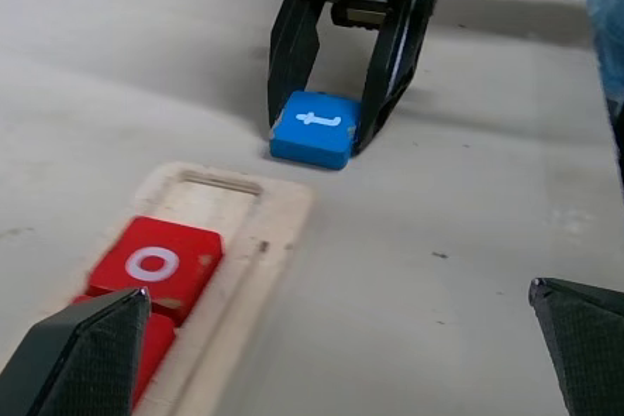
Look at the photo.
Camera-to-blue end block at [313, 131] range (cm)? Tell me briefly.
Somewhere near 21.3 cm.
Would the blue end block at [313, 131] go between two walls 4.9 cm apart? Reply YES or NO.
YES.
